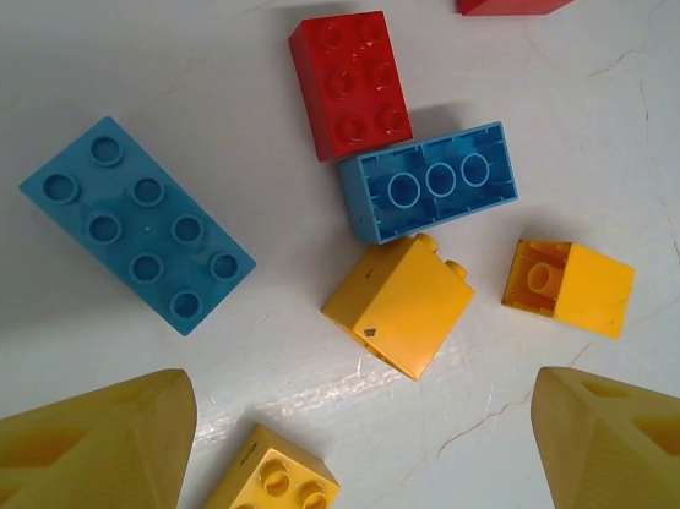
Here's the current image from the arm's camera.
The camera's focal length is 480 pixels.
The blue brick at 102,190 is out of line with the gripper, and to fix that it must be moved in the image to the right.
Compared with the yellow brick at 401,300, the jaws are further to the left in the image.
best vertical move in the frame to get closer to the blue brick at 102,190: up
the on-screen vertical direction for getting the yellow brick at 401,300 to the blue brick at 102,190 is up
